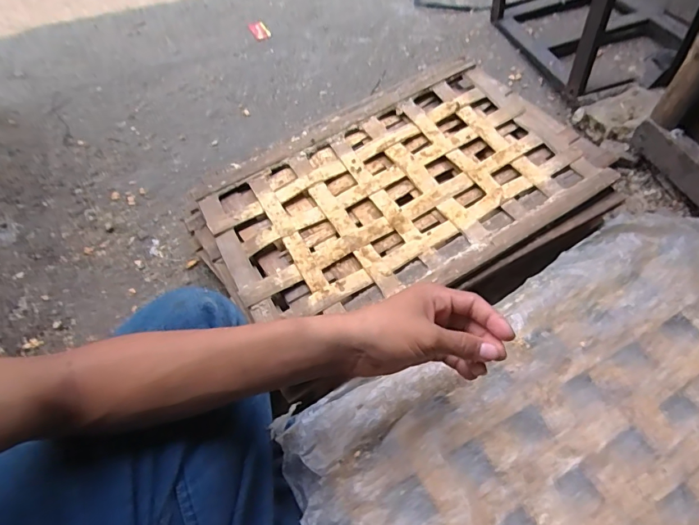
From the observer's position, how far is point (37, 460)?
1.225 ft

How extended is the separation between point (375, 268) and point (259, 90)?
61.0 cm

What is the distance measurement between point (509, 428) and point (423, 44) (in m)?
0.908

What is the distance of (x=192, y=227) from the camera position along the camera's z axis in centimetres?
65.9

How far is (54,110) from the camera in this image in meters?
0.950

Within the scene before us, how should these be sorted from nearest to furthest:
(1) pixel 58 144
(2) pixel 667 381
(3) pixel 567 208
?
(2) pixel 667 381, (3) pixel 567 208, (1) pixel 58 144

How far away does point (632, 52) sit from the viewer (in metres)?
0.936

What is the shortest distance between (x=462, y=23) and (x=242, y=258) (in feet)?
2.798

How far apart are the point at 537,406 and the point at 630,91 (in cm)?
67.3

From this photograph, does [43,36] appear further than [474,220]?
Yes

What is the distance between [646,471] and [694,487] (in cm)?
4.1

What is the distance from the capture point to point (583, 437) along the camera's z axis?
0.438 meters

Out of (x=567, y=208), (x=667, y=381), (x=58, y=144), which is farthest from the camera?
(x=58, y=144)

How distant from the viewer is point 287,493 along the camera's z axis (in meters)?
0.459

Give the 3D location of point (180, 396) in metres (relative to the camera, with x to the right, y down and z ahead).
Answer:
(-0.135, 0.107, 0.343)

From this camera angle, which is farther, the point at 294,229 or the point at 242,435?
the point at 294,229

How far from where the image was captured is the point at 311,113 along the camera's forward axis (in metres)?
0.894

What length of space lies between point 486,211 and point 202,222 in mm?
420

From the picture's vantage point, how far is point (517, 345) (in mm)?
482

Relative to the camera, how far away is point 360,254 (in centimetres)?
57.4

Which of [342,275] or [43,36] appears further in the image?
[43,36]

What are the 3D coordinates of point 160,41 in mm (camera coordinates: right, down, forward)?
(-461, -537, 1049)

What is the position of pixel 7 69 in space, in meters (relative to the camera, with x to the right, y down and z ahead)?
(-0.812, -0.456, 1.022)
